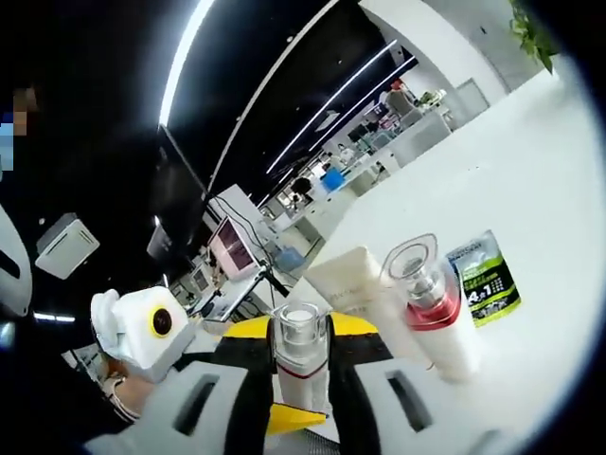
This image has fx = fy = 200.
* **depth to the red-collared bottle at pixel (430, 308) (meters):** 0.093
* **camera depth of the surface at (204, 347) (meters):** 0.147
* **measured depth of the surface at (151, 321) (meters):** 0.106
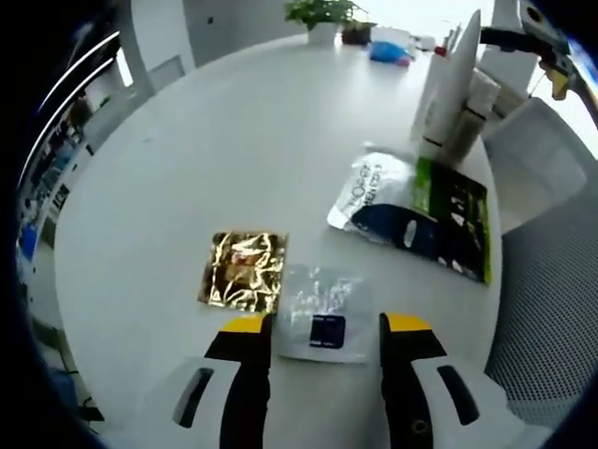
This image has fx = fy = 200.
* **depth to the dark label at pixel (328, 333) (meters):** 0.117
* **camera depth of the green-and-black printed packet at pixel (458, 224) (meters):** 0.149
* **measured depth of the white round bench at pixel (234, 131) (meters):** 0.226
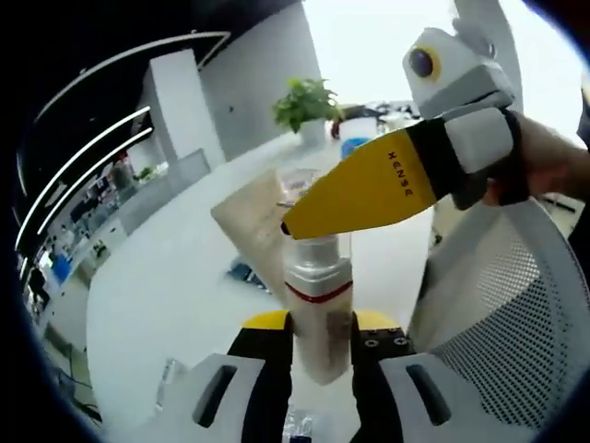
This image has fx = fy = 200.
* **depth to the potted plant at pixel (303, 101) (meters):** 0.782
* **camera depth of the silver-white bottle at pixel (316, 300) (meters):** 0.083
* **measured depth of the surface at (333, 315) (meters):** 0.088
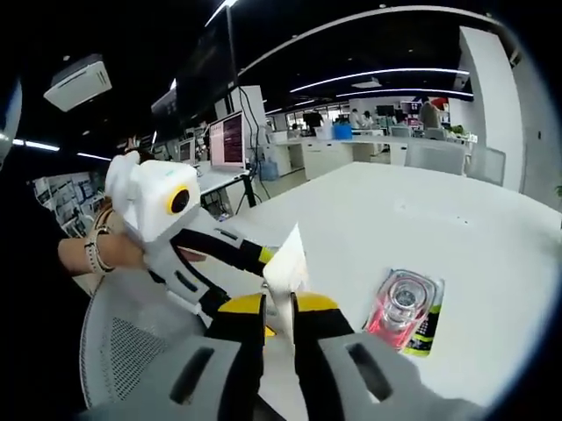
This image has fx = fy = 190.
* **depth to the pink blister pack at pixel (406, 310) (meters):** 0.080
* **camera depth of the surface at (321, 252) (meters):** 0.394
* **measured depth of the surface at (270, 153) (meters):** 3.780
